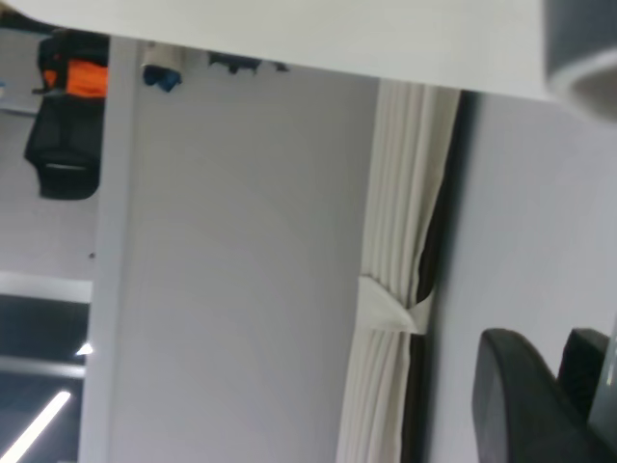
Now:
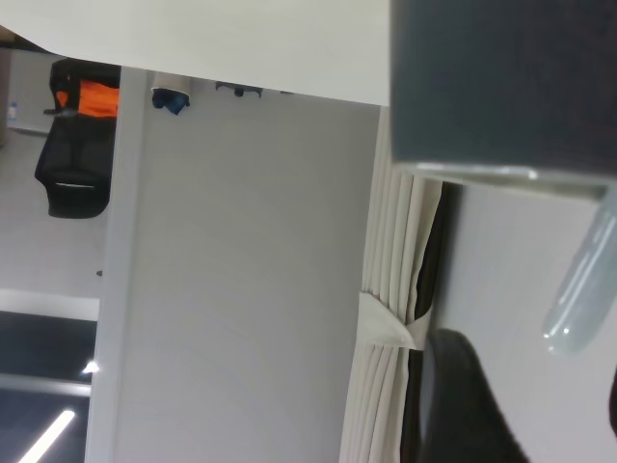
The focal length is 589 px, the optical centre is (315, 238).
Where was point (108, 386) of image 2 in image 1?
[101, 374]
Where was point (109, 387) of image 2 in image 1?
[102, 375]
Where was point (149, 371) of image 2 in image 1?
[145, 358]
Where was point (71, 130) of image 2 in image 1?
[60, 111]
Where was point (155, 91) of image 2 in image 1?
[146, 67]
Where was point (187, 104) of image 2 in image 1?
[179, 82]
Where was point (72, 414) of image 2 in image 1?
[67, 395]
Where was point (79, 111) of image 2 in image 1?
[68, 91]
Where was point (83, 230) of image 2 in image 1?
[74, 212]
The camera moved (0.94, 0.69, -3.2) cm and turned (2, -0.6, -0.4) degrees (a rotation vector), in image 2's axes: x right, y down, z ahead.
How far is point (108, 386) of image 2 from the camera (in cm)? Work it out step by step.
Match in image 1: (101, 374)
Lens distortion: small
With the camera's turn undone = (101, 374) rotated by (-2, 0.6, 0.4) degrees = (105, 394)
Disparity in y = 394 - 386 = 8 px, too small to triangulate
Depth by eye ≈ 136.2 cm
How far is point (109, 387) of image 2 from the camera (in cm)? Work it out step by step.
Match in image 1: (102, 375)
Lens distortion: small
With the camera's turn undone = (102, 375) rotated by (-2, 0.6, 0.4) degrees = (106, 395)
Disparity in y = 395 - 387 = 8 px, too small to triangulate
Depth by eye ≈ 136.2 cm
